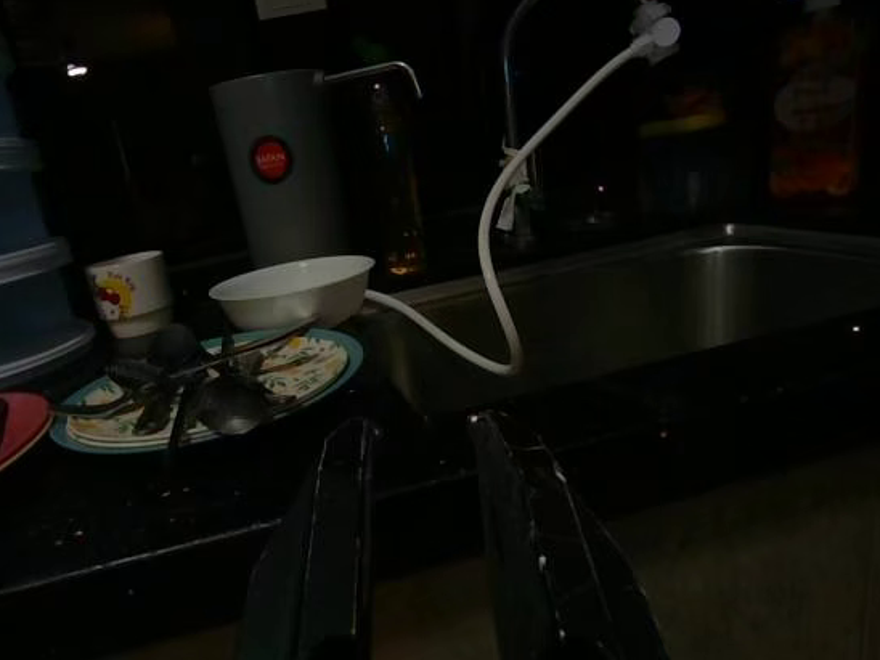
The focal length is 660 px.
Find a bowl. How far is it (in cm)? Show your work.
Location: (317, 288)
Endpoints: (218, 303), (365, 288)
Apparent size = √((365 − 218)² + (303 − 288)²) = 148 px
Actual size ≈ 13.1 cm
Depth = focal length × actual size ÷ apparent size = 660 × 13.1 ÷ 148 = 58.4 cm
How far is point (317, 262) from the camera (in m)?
0.693
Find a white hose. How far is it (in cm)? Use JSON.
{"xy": [492, 278], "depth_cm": 63.1}
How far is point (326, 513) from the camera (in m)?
0.080
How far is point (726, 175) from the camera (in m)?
0.859
